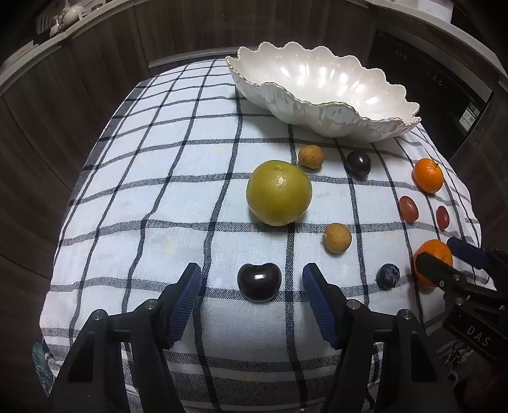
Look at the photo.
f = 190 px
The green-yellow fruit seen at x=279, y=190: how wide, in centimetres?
4.5
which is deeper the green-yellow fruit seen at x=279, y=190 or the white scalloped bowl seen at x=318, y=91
white scalloped bowl
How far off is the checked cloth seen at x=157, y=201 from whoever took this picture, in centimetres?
16.4
